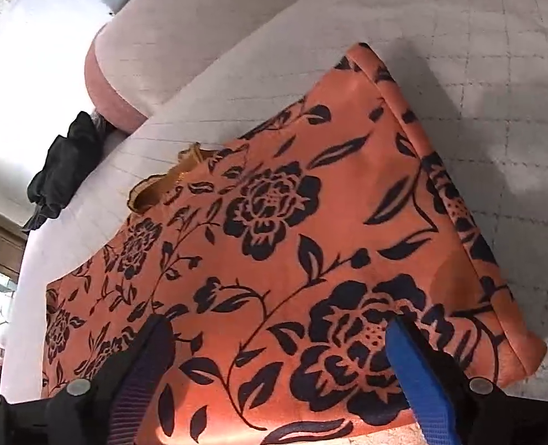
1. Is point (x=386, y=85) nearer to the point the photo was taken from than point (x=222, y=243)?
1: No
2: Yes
2
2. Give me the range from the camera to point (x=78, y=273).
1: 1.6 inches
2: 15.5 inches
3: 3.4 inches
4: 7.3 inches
2
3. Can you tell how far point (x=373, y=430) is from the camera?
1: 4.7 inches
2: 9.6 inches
1
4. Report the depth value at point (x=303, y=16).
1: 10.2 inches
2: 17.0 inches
2
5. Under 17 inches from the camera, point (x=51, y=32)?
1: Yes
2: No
2
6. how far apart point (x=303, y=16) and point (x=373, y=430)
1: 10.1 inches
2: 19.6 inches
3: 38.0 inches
2
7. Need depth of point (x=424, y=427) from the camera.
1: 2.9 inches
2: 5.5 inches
1
